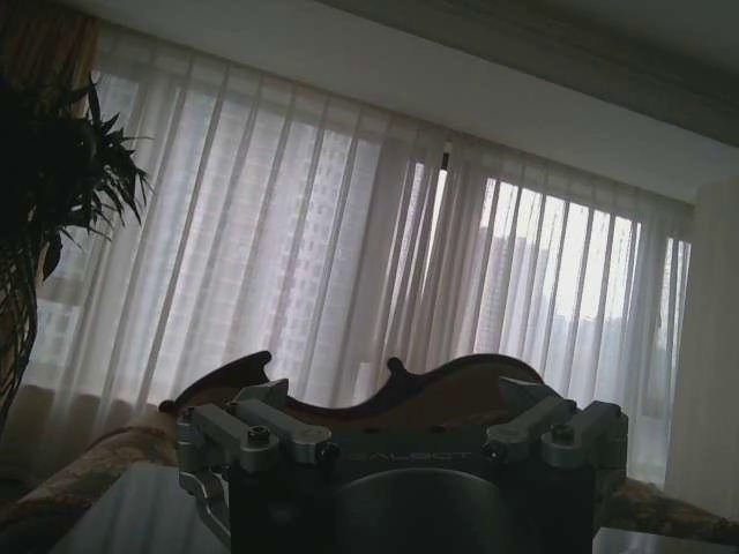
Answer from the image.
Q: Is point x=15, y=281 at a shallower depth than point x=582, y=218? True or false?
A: true
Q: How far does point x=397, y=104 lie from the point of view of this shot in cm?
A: It's roughly 245 cm from the lens.
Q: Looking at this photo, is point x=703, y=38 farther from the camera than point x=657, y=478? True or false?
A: false
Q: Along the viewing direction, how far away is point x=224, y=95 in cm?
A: 247 cm.
